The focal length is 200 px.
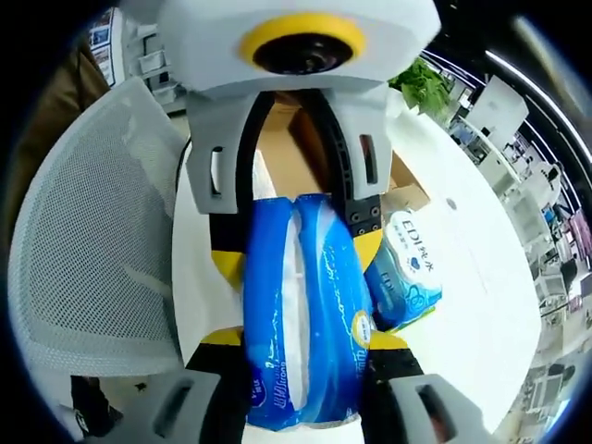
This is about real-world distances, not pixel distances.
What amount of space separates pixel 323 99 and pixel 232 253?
9.3 cm

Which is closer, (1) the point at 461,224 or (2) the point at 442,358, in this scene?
(2) the point at 442,358

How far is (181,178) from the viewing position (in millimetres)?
281

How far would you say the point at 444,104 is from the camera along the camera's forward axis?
43.3cm

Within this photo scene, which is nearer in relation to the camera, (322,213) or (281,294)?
(281,294)

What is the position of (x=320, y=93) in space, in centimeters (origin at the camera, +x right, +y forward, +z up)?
(0.7, 7.2, 6.7)

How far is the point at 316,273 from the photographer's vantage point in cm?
8.7

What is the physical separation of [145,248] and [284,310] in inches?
9.04

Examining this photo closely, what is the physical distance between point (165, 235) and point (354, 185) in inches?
10.91

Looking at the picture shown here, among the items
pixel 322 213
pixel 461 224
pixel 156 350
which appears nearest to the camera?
pixel 322 213

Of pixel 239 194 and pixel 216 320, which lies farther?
pixel 216 320

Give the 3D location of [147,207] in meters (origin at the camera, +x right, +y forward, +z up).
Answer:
(-0.230, 0.216, 0.046)

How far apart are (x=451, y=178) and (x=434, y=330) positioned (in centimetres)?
50.8

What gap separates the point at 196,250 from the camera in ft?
0.752

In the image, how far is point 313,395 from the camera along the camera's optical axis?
0.063 metres

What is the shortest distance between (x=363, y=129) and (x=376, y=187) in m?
0.031

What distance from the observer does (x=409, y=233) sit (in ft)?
0.727

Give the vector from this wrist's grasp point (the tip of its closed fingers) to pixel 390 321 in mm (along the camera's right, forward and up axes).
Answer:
(94, 79, -45)

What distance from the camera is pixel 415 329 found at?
0.229 meters

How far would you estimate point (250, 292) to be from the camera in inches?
3.35

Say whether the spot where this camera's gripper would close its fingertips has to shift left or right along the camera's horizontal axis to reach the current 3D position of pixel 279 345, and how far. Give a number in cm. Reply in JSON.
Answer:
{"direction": "left", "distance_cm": 2.1}

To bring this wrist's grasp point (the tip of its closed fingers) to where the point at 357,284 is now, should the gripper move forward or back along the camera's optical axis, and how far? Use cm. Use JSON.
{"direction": "back", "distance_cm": 3.9}

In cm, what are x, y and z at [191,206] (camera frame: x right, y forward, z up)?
(-17.1, 26.0, 4.9)

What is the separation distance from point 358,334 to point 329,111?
0.102 meters

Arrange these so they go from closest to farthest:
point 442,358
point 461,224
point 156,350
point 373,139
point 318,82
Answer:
point 318,82, point 373,139, point 156,350, point 442,358, point 461,224

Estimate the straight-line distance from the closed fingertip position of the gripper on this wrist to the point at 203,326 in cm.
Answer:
14.8

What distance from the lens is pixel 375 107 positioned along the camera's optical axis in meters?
0.074
